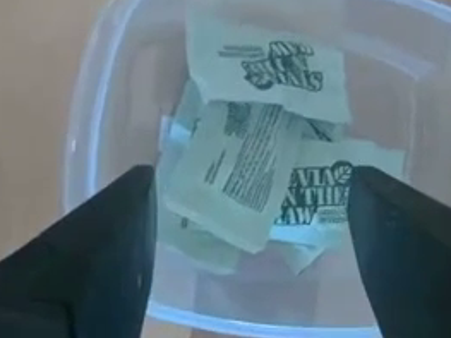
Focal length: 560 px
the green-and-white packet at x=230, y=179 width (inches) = 1.3
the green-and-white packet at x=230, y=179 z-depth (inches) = 6.9
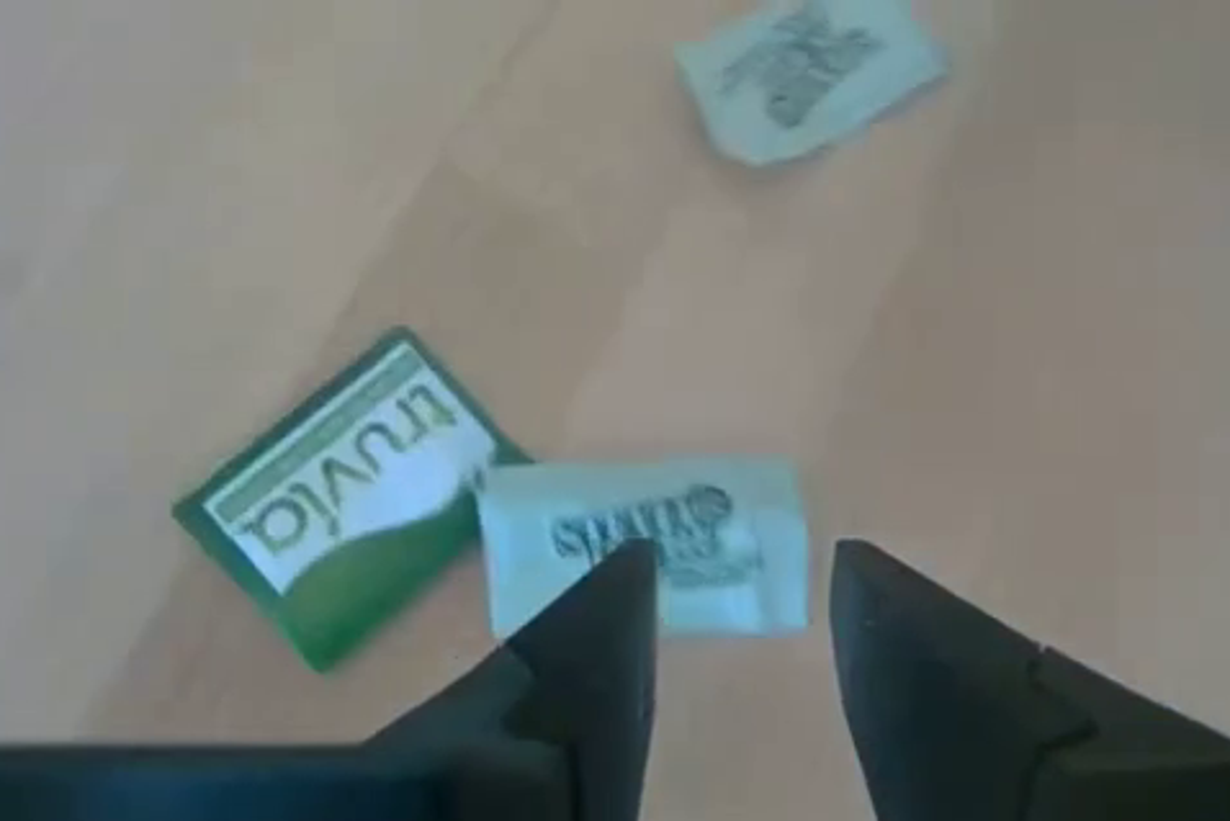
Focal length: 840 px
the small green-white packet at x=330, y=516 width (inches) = 2.1
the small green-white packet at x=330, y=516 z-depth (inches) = 5.9
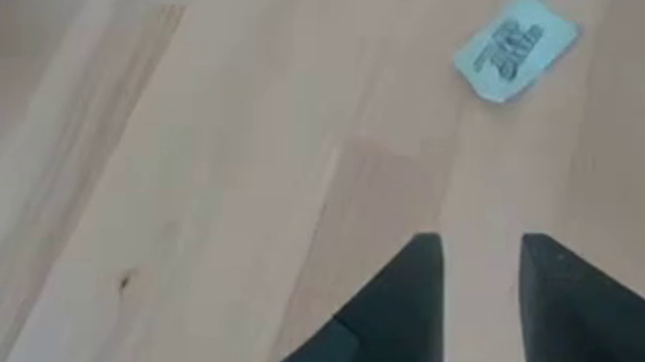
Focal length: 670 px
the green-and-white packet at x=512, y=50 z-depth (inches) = 12.0
